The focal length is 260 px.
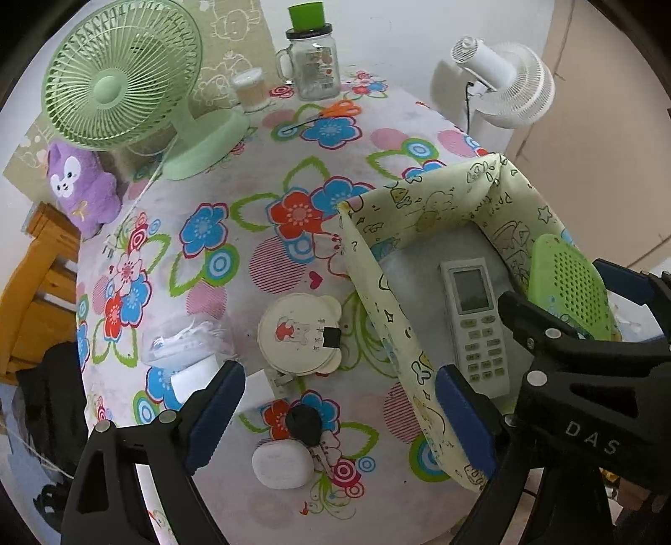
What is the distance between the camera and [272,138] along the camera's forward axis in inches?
12.96

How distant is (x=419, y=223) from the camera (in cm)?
19.4

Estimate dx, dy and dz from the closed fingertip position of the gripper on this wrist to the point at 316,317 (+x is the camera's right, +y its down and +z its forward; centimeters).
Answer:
(-1.9, -1.3, 9.6)

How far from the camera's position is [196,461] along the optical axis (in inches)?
2.40

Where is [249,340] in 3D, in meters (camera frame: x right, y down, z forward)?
(-0.085, 0.046, 0.235)

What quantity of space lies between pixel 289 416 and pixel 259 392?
0.044 m

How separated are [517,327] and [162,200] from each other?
17.85 inches

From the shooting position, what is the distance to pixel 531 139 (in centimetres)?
79.5

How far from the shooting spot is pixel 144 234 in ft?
0.995

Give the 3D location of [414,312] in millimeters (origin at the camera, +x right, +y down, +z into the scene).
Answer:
(66, 17, 218)

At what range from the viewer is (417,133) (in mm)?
303

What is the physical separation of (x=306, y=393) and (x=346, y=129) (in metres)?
0.342

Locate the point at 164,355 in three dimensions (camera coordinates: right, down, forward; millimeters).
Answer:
(-161, 58, 194)

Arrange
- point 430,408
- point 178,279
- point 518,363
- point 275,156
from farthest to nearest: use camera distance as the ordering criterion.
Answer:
point 275,156 > point 178,279 > point 518,363 > point 430,408

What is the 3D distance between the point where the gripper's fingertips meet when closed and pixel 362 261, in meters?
0.055

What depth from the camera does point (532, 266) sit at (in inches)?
4.51

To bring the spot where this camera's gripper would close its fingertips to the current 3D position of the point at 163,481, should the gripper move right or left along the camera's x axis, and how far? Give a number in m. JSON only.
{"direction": "left", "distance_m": 0.046}

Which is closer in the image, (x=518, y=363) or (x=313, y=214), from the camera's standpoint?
(x=518, y=363)

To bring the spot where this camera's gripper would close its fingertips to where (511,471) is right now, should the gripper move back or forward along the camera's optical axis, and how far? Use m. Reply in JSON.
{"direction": "back", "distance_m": 0.086}

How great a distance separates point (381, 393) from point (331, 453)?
71 mm

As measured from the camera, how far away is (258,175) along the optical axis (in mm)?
304

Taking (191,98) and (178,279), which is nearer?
(178,279)

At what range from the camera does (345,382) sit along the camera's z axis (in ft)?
0.703

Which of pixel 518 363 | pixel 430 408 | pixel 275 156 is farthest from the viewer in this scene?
pixel 275 156

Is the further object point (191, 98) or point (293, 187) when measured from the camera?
point (191, 98)

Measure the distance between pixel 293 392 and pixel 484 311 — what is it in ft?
0.588

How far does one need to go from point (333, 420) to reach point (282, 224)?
0.207 meters
